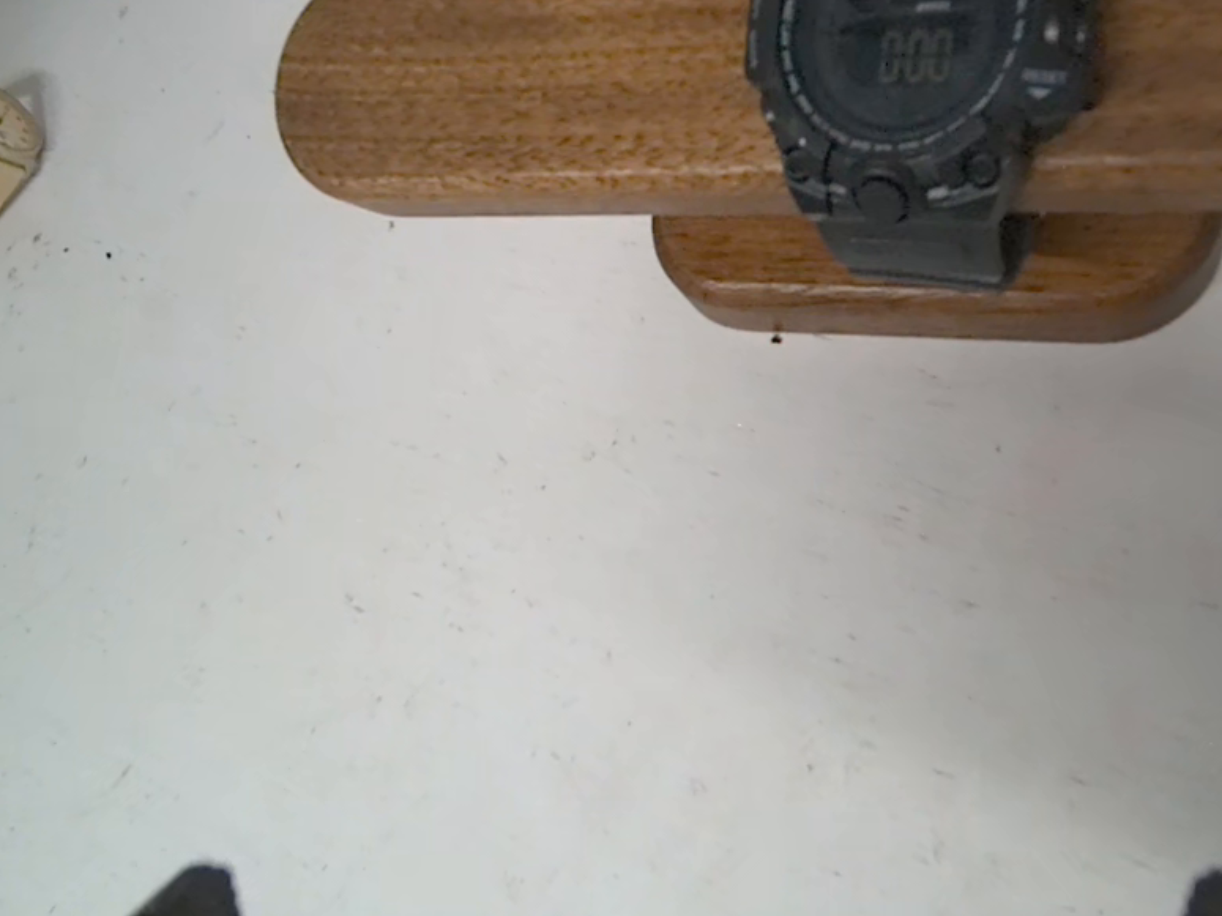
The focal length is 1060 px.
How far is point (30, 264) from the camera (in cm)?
38.4
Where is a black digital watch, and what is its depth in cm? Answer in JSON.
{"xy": [924, 8], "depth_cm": 16.1}
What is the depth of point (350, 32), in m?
0.228
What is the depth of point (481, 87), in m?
0.211
